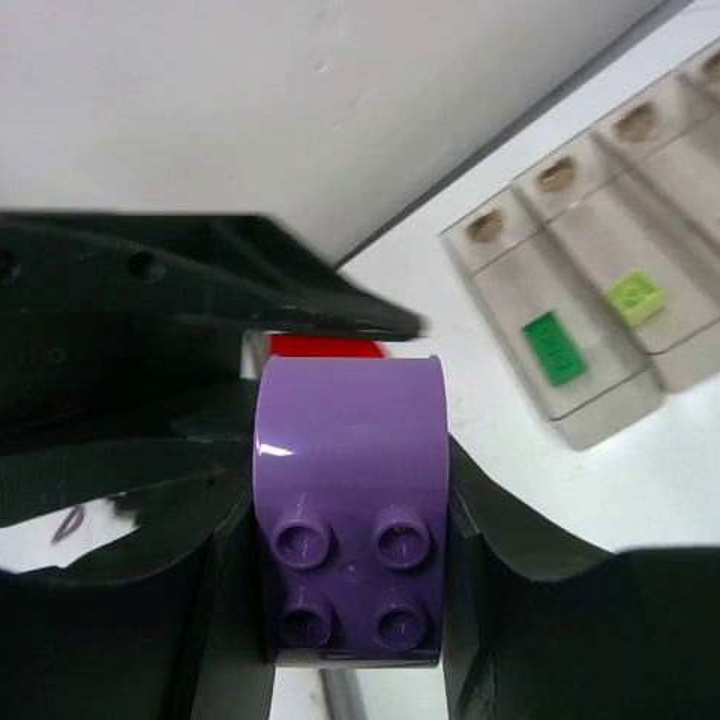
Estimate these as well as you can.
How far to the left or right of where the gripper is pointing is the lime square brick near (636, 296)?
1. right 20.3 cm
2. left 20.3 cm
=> 1.
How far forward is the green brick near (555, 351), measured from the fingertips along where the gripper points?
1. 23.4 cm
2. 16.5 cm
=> 1.
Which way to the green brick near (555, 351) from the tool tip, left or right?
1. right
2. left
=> 1.
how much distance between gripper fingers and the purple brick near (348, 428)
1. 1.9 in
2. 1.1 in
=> 1.
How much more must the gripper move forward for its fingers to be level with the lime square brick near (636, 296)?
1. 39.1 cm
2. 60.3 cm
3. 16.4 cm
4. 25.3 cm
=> 4.
